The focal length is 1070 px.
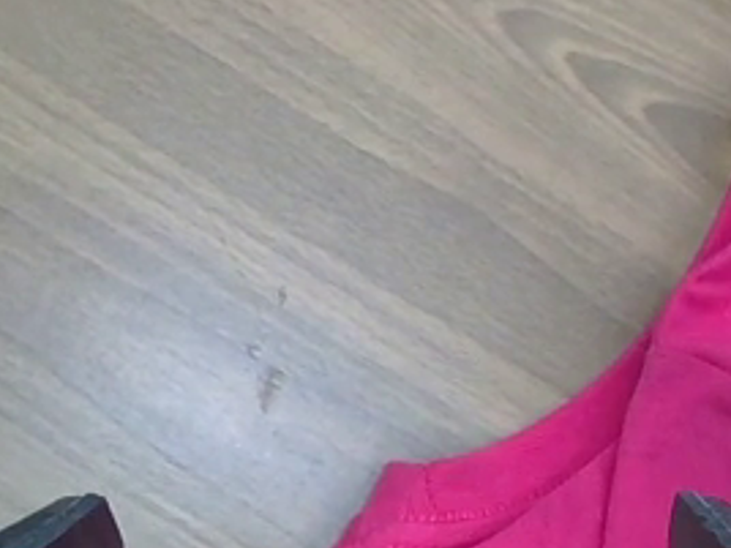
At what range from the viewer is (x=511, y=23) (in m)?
0.320

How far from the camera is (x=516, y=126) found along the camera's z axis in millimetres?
312

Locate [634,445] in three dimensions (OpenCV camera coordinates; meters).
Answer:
(0.070, 0.045, 0.272)

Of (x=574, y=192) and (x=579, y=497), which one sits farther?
(x=574, y=192)

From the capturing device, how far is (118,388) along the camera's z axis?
0.925ft

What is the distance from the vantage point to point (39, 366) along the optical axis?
0.923ft

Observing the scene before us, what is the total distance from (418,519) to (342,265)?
0.073 m

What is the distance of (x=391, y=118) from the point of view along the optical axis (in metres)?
0.309

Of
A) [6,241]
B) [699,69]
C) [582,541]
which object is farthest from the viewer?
[699,69]

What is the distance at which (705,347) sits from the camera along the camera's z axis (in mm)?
281

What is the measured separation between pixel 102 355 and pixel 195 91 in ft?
0.255

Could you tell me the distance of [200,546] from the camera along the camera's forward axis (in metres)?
0.273

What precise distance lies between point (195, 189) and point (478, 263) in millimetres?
80

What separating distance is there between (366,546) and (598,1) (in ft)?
0.575

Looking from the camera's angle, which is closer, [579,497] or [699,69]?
[579,497]

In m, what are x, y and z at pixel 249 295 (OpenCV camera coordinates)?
(-0.031, 0.006, 0.292)

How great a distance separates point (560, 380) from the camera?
0.294m

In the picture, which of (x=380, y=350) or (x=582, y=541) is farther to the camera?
(x=380, y=350)

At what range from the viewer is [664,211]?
0.310m

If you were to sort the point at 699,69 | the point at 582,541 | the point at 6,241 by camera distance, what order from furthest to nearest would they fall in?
the point at 699,69 → the point at 6,241 → the point at 582,541

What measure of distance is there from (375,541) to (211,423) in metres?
0.054

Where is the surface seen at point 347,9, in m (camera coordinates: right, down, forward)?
(-0.005, -0.074, 0.316)
